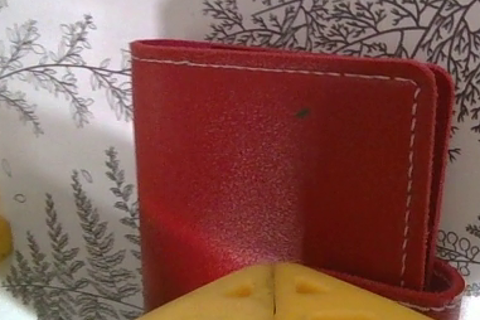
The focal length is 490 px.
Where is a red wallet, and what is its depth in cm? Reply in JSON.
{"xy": [297, 156], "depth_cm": 9.6}
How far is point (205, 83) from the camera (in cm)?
10.3
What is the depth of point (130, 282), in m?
0.155
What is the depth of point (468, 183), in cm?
10.1
